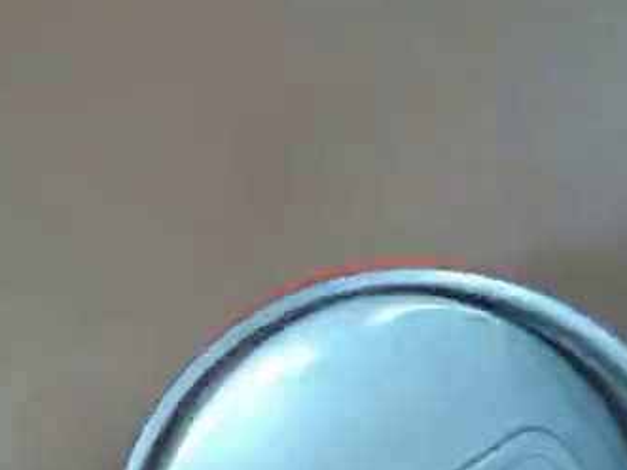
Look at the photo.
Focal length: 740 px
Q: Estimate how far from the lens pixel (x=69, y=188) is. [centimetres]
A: 42.1 cm
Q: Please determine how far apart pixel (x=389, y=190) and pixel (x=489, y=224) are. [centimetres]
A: 5.8 cm
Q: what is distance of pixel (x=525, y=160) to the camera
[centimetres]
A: 40.6 cm
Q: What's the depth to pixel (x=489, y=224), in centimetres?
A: 40.1 cm
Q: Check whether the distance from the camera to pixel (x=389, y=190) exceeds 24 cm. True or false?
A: true
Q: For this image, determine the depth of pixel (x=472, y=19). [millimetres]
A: 420 mm
